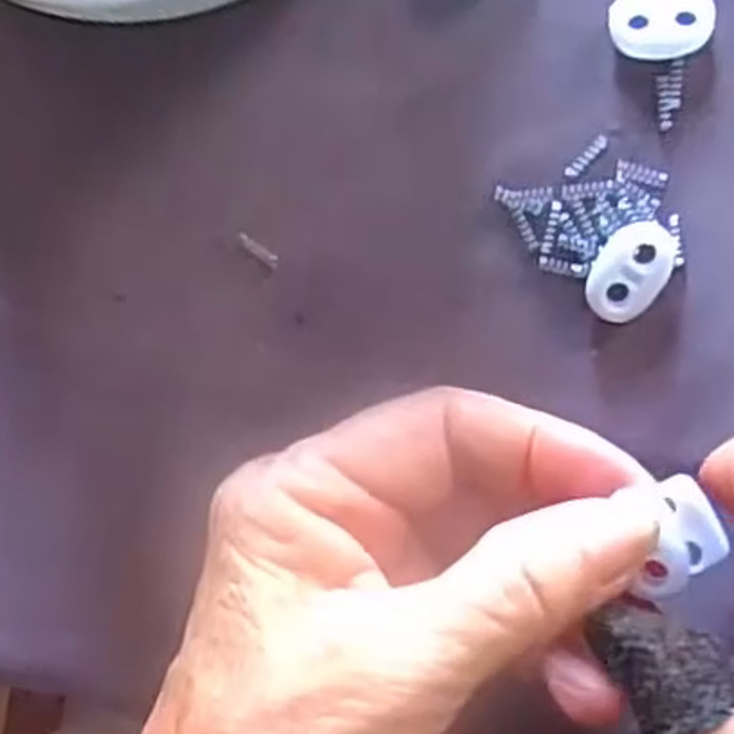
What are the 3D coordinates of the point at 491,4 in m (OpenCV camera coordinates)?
(0.029, -0.081, 0.255)

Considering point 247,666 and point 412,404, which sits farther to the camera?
point 412,404

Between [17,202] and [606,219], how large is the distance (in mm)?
143

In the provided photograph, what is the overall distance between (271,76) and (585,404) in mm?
104

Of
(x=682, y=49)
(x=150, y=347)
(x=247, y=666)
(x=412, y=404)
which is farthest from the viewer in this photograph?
(x=150, y=347)

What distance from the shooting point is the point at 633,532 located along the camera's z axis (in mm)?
192

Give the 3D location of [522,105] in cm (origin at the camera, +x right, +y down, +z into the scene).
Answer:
(3.6, -5.9, 25.2)

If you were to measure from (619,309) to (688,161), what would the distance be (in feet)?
0.119

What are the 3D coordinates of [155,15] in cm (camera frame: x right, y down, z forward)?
(-4.6, -7.7, 25.8)

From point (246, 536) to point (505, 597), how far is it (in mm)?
52

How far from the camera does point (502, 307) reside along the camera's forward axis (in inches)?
9.92

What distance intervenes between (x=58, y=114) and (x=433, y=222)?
95 millimetres

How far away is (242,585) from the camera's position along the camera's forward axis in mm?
201

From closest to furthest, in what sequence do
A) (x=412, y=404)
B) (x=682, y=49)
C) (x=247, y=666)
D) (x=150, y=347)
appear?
(x=247, y=666) < (x=412, y=404) < (x=682, y=49) < (x=150, y=347)

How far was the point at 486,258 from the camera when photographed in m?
0.252

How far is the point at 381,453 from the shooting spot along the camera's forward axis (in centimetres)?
21.1

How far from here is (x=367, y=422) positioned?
0.696 ft

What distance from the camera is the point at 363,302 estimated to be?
10.15 inches

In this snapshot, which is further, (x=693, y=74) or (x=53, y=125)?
(x=53, y=125)

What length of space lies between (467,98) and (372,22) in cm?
2.8

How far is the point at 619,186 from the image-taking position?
0.244 meters

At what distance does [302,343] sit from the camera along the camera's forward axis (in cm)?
25.9

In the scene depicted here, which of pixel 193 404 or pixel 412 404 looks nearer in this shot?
pixel 412 404
